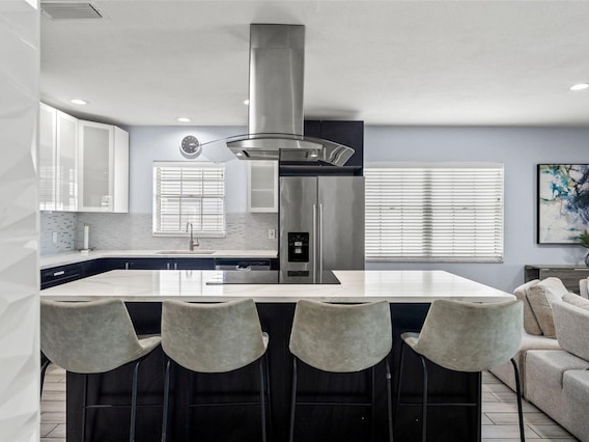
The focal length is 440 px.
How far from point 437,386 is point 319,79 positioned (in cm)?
248

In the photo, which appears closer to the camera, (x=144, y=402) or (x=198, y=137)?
(x=144, y=402)

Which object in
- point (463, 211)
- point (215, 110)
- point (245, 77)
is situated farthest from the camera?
point (463, 211)

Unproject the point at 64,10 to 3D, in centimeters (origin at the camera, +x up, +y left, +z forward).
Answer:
(117, 128, 245)

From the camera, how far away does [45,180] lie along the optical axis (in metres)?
4.23

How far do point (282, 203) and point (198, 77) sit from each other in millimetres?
1594

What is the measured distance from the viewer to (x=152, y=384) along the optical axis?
2.43m

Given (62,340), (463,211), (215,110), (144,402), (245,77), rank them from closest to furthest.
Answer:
(62,340)
(144,402)
(245,77)
(215,110)
(463,211)

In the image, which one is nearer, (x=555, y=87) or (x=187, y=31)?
(x=187, y=31)

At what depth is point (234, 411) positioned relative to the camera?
245 centimetres

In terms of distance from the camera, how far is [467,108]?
15.2 feet

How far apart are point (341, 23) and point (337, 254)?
8.47ft

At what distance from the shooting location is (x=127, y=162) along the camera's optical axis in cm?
543

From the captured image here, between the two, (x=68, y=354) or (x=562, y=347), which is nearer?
(x=68, y=354)

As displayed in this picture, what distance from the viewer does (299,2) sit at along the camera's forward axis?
2375 mm

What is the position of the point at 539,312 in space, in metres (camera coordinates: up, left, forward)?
(-0.70, -1.86, 3.34)

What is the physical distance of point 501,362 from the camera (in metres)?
2.10

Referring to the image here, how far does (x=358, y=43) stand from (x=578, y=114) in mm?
3343

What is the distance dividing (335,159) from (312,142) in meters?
0.39

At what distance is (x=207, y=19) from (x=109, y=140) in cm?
306

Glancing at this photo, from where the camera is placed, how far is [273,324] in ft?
8.05

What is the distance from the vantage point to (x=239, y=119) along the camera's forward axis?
514cm

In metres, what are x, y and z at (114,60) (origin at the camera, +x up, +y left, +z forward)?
(1.19, 1.33, 3.26)
